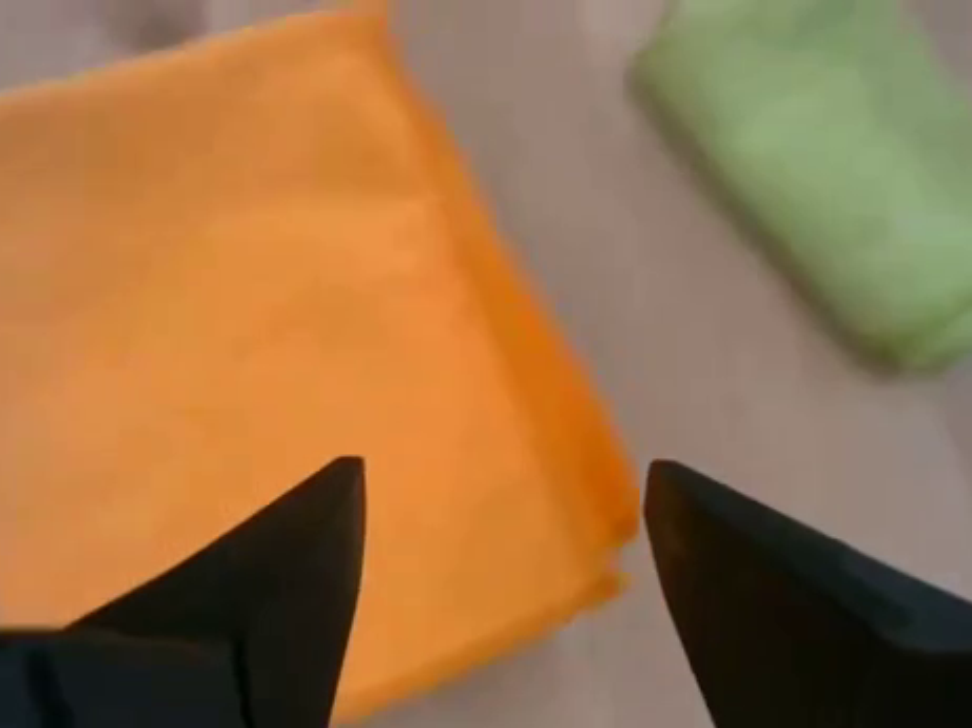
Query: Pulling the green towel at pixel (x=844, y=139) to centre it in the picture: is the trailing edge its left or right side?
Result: right
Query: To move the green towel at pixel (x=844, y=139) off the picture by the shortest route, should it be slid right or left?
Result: right
